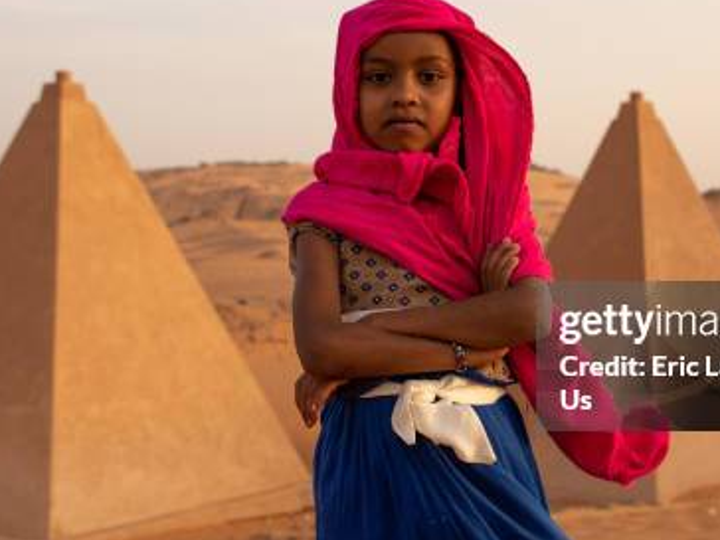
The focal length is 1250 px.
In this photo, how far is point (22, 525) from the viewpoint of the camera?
7.69 metres

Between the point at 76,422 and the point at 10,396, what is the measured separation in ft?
1.46

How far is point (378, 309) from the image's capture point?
6.54 ft

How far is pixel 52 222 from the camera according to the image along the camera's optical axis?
7835 mm

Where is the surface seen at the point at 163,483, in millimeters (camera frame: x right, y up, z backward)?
(-1251, -1360, -8104)

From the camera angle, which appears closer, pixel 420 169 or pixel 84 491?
pixel 420 169

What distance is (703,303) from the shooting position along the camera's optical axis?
393cm

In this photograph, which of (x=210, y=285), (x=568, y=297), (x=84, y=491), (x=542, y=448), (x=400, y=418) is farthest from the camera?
(x=210, y=285)

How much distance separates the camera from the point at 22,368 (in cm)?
782

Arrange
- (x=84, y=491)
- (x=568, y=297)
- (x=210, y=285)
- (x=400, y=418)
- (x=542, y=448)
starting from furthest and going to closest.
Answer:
(x=210, y=285)
(x=542, y=448)
(x=84, y=491)
(x=568, y=297)
(x=400, y=418)

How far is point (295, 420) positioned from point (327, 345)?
11.0 m

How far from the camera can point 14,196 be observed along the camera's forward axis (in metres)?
8.03

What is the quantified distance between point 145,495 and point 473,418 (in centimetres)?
643

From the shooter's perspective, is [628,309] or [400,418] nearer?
[400,418]

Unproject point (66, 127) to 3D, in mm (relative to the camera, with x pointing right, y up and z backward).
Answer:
(-1858, 904, -7973)

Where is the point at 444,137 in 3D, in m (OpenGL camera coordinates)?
(0.14, 0.22, -2.03)

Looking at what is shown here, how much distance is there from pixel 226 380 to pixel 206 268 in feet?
90.6

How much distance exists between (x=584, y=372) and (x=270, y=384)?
43.1 ft

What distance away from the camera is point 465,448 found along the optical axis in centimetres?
187

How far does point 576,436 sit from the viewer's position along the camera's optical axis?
2.01 metres

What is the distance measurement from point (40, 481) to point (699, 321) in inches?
220

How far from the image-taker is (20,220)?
26.1 feet

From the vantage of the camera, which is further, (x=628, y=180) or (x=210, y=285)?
(x=210, y=285)
